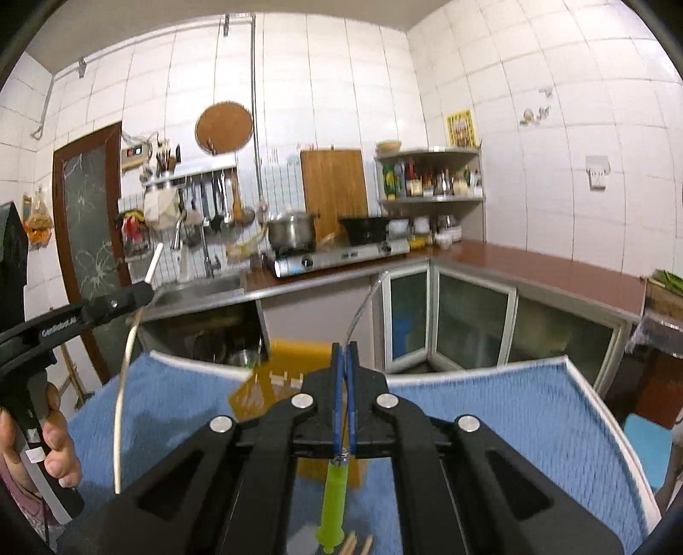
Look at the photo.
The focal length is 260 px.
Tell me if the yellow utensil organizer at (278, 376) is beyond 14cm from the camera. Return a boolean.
True
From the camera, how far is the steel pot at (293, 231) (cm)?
Around 123.0cm.
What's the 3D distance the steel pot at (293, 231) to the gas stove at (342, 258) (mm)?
Around 271mm.
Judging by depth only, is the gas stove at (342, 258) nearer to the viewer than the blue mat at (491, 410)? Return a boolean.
False
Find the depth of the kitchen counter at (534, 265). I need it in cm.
Around 100.8cm.
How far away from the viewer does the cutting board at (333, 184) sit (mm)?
Around 1625mm.
